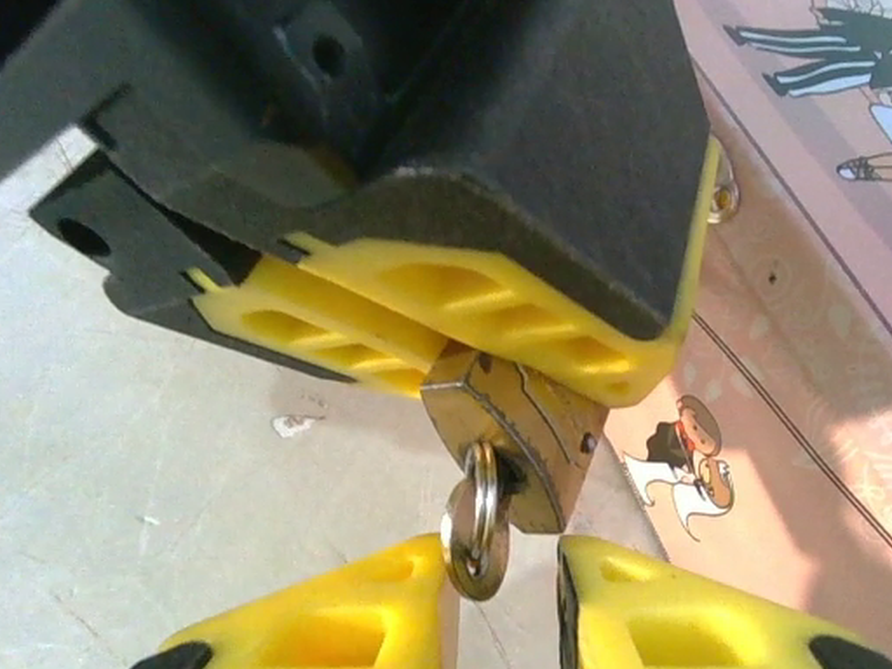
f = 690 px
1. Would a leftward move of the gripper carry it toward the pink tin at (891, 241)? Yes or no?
No
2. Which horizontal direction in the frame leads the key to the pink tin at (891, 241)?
Right
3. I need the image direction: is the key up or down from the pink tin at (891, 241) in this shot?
Down
